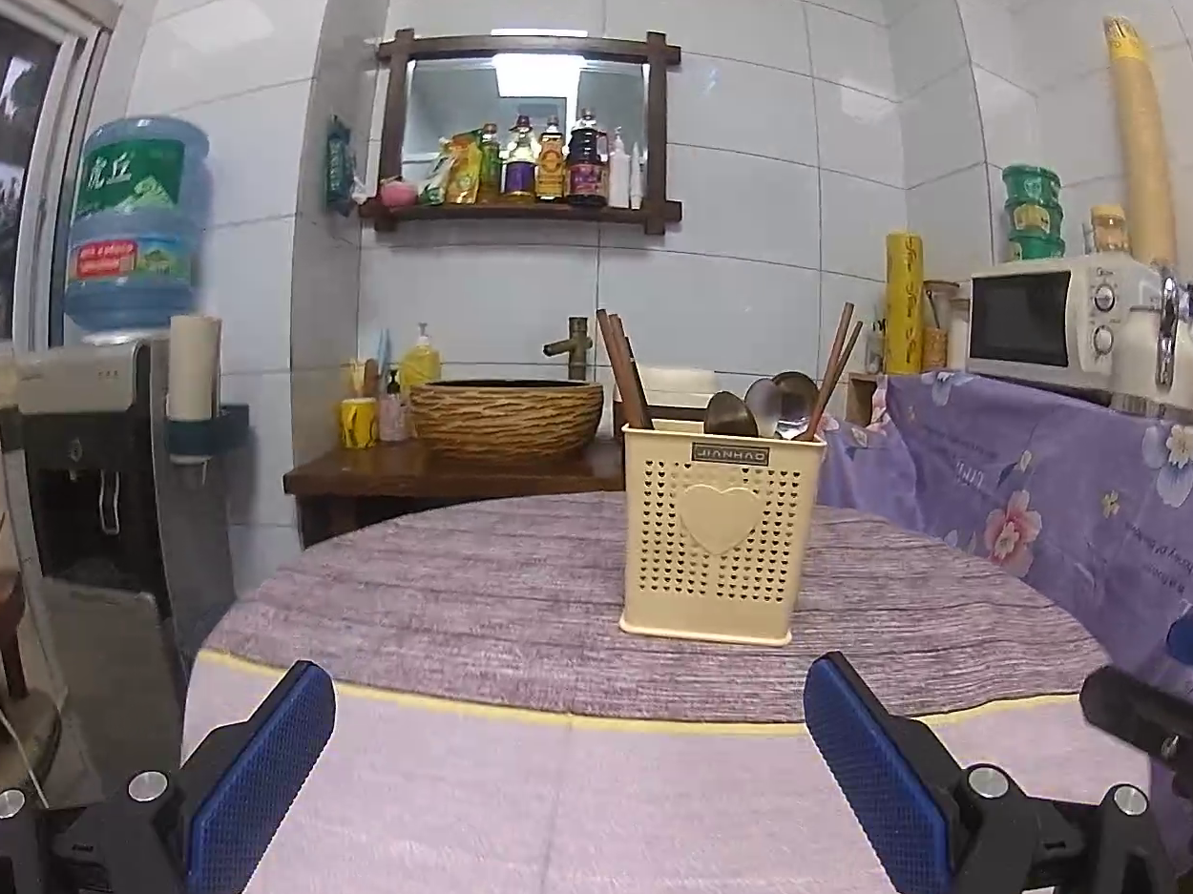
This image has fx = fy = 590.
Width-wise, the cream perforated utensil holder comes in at 129 millimeters.
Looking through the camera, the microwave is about 793 millimeters away.
